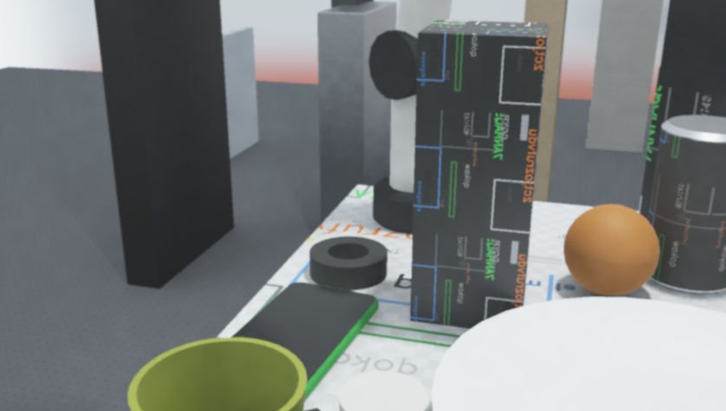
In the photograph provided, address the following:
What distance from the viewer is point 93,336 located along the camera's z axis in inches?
76.38

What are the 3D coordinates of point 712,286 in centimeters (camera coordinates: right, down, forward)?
(25.5, 5.9, 54.0)

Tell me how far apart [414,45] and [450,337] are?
0.804 ft

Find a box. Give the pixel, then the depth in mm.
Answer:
(475, 168), 460 mm

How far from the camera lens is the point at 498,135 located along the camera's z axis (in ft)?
1.47

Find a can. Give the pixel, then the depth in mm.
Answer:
(692,205), 523 mm

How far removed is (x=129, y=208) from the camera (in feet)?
6.98

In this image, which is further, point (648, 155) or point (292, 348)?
point (648, 155)

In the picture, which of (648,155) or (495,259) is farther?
(648,155)

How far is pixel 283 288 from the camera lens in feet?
1.82

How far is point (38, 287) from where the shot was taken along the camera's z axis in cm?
221.1

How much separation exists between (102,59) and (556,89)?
1205mm

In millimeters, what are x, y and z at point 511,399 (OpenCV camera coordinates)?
(83, 108, 410)

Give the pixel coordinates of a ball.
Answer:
[611,249]

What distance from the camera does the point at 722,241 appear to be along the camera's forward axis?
528mm

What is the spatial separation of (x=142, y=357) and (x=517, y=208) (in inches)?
62.00

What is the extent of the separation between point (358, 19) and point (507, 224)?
68.32 inches

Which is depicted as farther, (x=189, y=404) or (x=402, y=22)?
(x=402, y=22)

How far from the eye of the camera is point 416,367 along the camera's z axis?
0.45 meters

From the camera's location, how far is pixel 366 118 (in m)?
2.23
